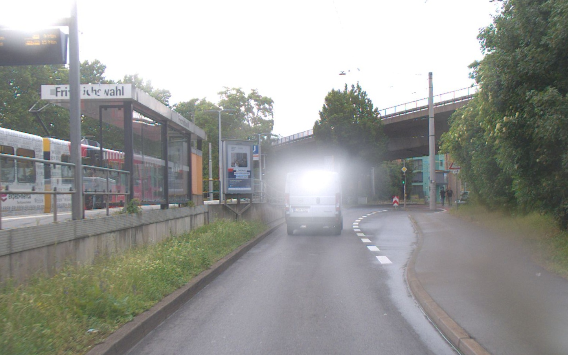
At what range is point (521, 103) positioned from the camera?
14.5 metres

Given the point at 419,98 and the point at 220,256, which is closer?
the point at 220,256

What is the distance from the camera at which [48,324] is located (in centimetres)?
571

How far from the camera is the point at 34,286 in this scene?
7.00m

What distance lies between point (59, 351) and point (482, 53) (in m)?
11.9

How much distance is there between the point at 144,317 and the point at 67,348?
155 centimetres

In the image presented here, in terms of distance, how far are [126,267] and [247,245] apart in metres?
7.64

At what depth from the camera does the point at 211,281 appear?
10847 mm

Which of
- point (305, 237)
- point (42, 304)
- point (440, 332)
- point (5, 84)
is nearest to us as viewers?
point (42, 304)

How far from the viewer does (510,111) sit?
54.3 ft

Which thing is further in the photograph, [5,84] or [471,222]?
[5,84]

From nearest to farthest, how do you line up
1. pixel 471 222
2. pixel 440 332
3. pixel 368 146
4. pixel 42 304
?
pixel 42 304, pixel 440 332, pixel 471 222, pixel 368 146

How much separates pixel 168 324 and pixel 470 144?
20552 mm

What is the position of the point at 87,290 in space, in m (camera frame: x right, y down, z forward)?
(-2.23, 1.22, 7.12)

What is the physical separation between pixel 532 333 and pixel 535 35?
867cm

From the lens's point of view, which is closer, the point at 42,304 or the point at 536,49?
the point at 42,304

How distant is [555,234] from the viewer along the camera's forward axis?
46.4 feet

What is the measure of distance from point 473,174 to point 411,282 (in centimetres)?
2143

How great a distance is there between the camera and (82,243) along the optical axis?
10.3 m

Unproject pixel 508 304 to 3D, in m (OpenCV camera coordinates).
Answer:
(2.75, 1.48, 7.81)

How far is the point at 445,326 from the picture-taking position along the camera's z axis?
23.5 feet

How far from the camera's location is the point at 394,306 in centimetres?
848

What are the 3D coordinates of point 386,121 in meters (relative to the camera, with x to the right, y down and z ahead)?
(11.53, -6.04, 72.00)
